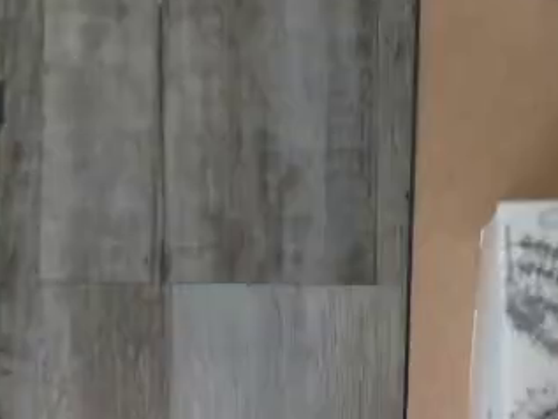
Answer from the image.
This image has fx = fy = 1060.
Say the depth of the spot at pixel <215, 284>. Answer: 42.8 cm.
Tell me the distance between the spot at pixel <391, 173> and the spot at pixel <447, 287>. Answer: 9.1 cm.
Is the spot at pixel <447, 287> more remote from the camera than the spot at pixel <41, 316>? Answer: Nope.
I need to know which is nearer the camera, the spot at pixel <442, 48> or the spot at pixel <219, 64>. Answer: The spot at pixel <442, 48>.
distance from camera to the spot at pixel <391, 173>? Answer: 42.0 cm.
